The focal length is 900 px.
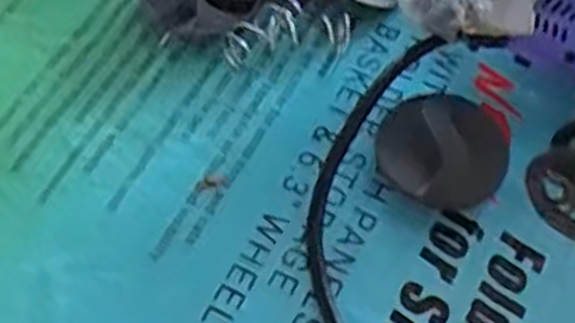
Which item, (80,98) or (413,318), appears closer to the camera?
(413,318)

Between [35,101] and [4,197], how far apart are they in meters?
0.05

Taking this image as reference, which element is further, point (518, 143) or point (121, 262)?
point (518, 143)

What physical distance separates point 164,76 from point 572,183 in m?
0.19

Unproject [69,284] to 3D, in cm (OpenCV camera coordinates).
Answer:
(-8.8, 5.0, 36.6)

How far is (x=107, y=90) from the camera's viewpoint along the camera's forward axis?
0.42 m

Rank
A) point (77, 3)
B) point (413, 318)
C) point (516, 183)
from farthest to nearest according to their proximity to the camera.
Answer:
point (77, 3) → point (516, 183) → point (413, 318)

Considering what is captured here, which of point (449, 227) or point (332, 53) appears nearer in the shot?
point (449, 227)

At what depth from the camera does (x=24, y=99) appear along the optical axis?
412mm

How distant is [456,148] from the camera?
37.9cm

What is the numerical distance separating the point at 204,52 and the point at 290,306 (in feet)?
0.44

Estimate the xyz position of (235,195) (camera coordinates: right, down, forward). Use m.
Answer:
(-0.022, 0.015, 0.391)

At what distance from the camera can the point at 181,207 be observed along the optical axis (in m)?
0.39

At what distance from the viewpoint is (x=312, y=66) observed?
42.9 centimetres

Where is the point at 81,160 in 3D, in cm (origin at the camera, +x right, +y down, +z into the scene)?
(-9.0, -0.1, 39.7)

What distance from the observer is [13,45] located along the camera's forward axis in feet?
1.42

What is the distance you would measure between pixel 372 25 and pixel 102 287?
0.18 meters

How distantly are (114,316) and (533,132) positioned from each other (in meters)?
0.21

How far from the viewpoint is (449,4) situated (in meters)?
0.38

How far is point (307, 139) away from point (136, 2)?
11.3 cm

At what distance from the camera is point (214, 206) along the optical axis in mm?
388

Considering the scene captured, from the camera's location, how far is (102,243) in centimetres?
37.6

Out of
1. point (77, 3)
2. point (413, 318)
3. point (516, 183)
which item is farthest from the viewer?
point (77, 3)
